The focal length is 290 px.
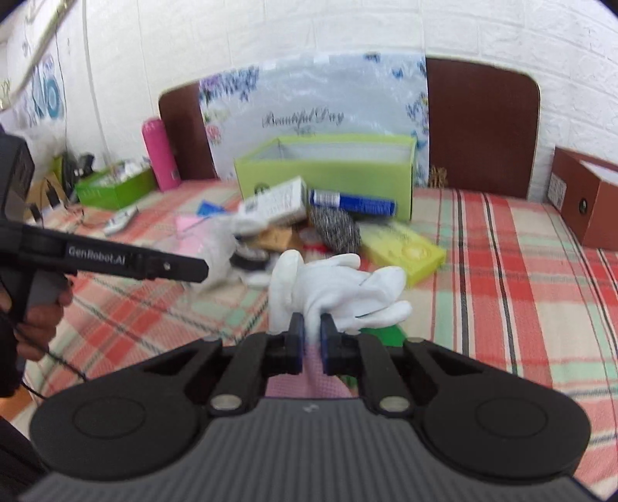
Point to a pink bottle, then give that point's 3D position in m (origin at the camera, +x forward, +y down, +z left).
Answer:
[161,154], at (0.629, -0.246, 0.379)

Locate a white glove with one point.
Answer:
[340, 288]

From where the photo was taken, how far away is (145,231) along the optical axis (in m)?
0.484

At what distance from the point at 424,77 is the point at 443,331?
0.407m

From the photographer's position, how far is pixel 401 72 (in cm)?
40.6

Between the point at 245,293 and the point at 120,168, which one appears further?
the point at 120,168

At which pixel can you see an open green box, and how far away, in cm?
(328, 169), 39.0 cm

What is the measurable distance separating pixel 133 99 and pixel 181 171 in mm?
302

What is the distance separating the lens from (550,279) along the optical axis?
26.3cm

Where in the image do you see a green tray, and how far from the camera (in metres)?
(114, 190), 0.570 metres

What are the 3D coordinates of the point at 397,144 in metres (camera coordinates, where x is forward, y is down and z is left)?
(0.477, -0.193, -0.156)

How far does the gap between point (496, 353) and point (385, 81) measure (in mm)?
447

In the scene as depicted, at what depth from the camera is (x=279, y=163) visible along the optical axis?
1.355 feet

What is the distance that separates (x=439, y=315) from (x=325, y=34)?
1.671 feet

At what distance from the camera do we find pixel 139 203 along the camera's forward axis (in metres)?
0.625

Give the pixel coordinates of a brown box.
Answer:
[587, 197]

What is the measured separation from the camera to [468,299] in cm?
27.1

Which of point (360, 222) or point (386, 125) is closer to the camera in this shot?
point (360, 222)

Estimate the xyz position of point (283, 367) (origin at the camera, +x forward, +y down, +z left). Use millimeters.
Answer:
(90, 38, 9)

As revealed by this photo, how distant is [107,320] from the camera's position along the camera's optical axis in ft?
0.966

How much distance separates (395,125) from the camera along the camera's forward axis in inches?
18.25

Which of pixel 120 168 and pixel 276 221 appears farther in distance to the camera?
pixel 120 168

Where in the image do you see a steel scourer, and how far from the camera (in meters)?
(333, 228), 0.331 meters
